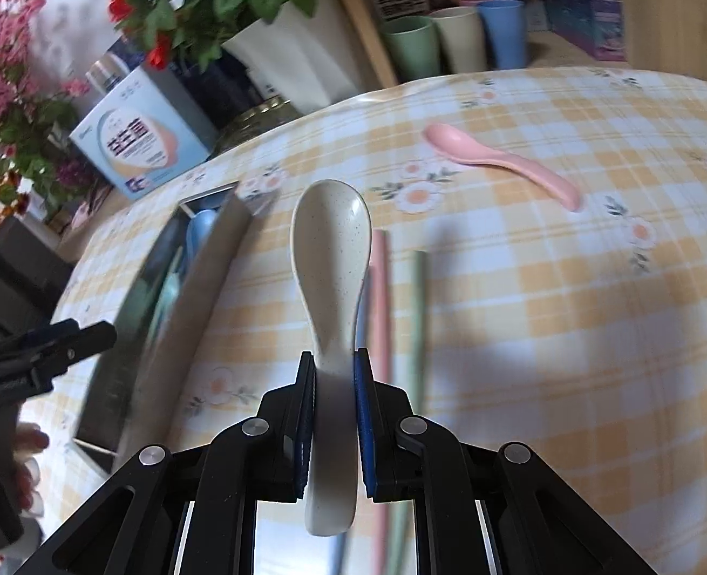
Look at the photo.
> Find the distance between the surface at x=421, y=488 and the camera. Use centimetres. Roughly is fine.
7 centimetres
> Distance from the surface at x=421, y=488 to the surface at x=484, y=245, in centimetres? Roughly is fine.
17 centimetres
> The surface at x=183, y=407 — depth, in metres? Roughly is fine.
0.22 metres
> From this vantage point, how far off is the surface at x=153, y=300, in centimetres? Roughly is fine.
29 centimetres
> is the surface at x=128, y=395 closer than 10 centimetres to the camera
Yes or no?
No
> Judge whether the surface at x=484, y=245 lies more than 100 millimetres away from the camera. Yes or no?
Yes
